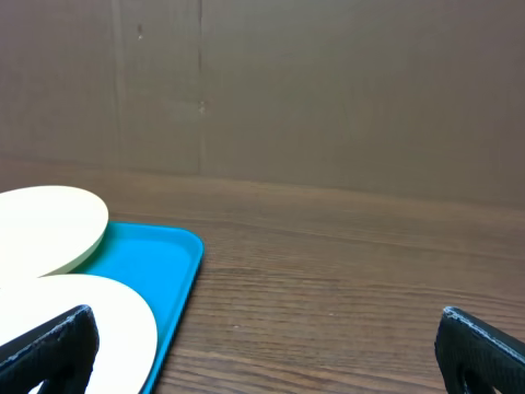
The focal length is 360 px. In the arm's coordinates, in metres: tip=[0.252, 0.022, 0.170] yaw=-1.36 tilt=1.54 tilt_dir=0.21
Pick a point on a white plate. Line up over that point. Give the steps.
White plate: pixel (23, 234)
Going straight down, the gripper lands: below the image
Error right in the image ≈ -0.281 m
Error up in the image ≈ 0.282 m
Image right, in the arm's axes = (cos(yaw), sin(yaw)) = (cos(-1.36), sin(-1.36)) = (0.209, -0.978)
Image up, in the arm's axes = (-sin(yaw), cos(yaw)) = (0.978, 0.209)
Move = error right · image right + error up · image up = -0.281 · (0.209, -0.978) + 0.282 · (0.978, 0.209) = (0.217, 0.334) m
Goal = tip + move = (0.252, 0.022) + (0.217, 0.334) = (0.469, 0.356) m
Length of the move = √(0.217² + 0.334²) = 0.398 m
Already lined up (within 0.02 m)? 0.398 ≥ 0.02, so no
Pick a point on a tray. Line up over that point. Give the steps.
Tray: pixel (148, 256)
Going straight down, the gripper lands: below the image
Error right in the image ≈ -0.127 m
Error up in the image ≈ 0.266 m
Image right, in the arm's axes = (cos(yaw), sin(yaw)) = (cos(-1.36), sin(-1.36)) = (0.209, -0.978)
Image up, in the arm's axes = (-sin(yaw), cos(yaw)) = (0.978, 0.209)
Move = error right · image right + error up · image up = -0.127 · (0.209, -0.978) + 0.266 · (0.978, 0.209) = (0.234, 0.180) m
Goal = tip + move = (0.252, 0.022) + (0.234, 0.180) = (0.486, 0.202) m
Length of the move = √(0.234² + 0.180²) = 0.295 m
Already lined up (within 0.02 m)? 0.295 ≥ 0.02, so no
